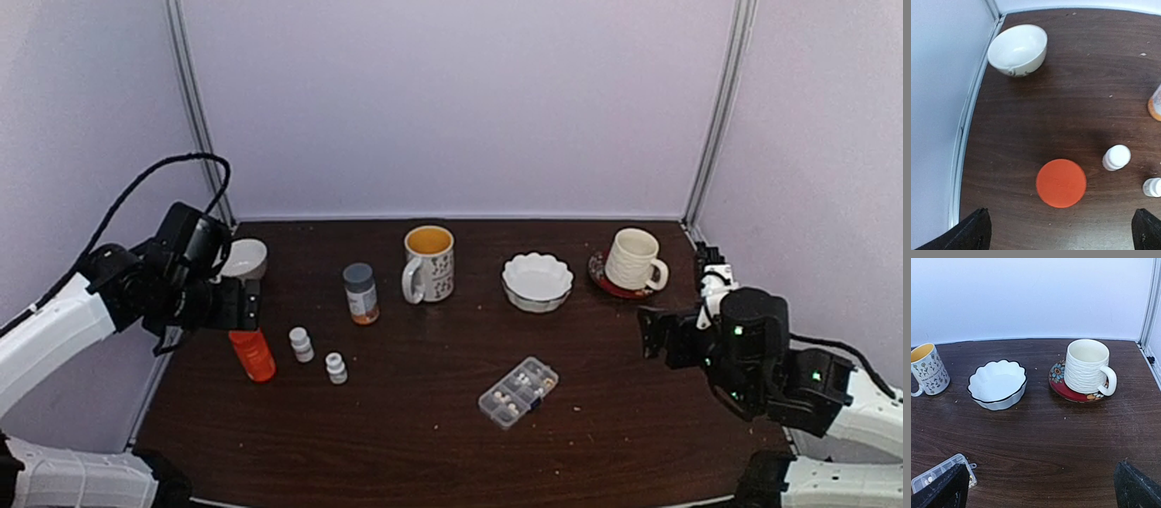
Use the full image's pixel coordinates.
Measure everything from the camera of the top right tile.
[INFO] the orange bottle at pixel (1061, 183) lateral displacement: Left: 0.001 m.
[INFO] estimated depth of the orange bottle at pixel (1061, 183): 0.176 m.
